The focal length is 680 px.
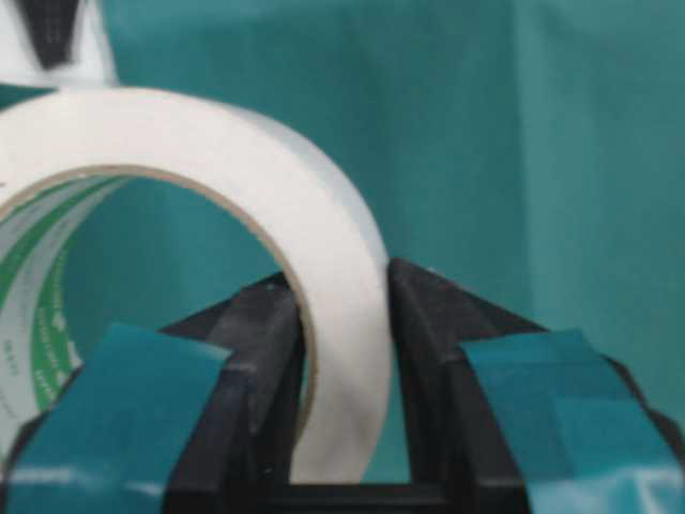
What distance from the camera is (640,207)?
0.292 meters

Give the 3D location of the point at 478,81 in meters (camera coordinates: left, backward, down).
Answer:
(-0.063, -0.288, -0.072)

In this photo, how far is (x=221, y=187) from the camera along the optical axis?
0.409 feet

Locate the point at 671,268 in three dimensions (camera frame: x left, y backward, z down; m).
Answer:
(-0.149, -0.295, 0.007)

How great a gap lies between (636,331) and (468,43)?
146 millimetres

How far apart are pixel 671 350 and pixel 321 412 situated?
22.5 centimetres

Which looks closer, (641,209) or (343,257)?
(343,257)

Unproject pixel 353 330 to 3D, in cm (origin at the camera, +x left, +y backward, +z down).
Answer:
(-0.5, -13.3, 1.5)

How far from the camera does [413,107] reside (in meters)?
0.290

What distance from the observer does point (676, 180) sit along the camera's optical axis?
0.951 feet

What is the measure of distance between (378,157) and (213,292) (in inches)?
3.66

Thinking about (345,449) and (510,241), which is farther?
(510,241)

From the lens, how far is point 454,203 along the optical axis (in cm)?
29.3

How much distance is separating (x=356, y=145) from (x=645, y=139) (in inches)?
4.82

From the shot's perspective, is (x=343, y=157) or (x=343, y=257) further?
(x=343, y=157)

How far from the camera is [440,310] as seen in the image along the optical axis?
0.112 m

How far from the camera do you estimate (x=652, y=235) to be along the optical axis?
0.293 m

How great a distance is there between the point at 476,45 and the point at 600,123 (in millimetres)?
62

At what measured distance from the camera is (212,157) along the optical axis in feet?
0.404

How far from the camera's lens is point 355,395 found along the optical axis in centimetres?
13.7

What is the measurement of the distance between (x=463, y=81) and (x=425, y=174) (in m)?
0.042
